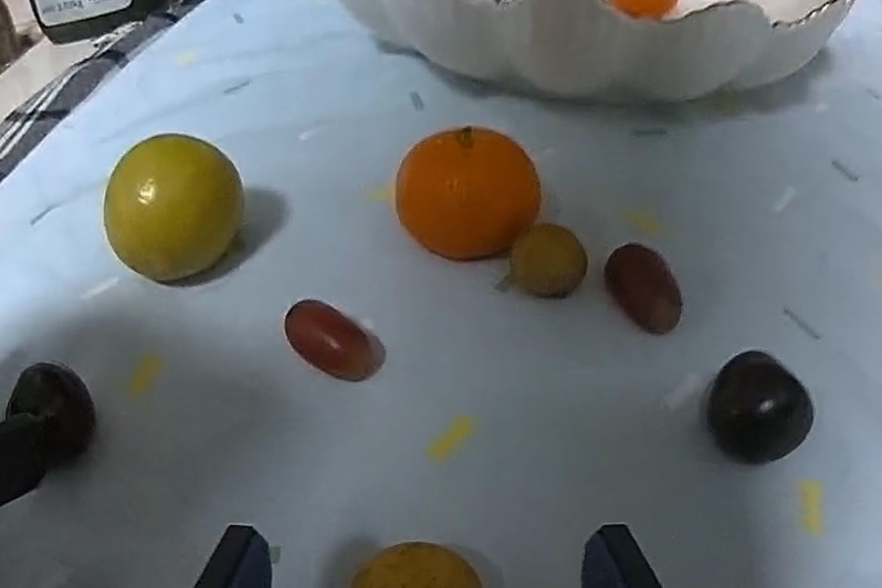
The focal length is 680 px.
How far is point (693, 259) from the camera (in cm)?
21.4
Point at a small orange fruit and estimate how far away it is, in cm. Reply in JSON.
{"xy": [469, 184], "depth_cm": 20.3}
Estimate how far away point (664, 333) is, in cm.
19.4
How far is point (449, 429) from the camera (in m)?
0.176
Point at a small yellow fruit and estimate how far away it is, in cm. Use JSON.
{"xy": [174, 199], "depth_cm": 19.5}
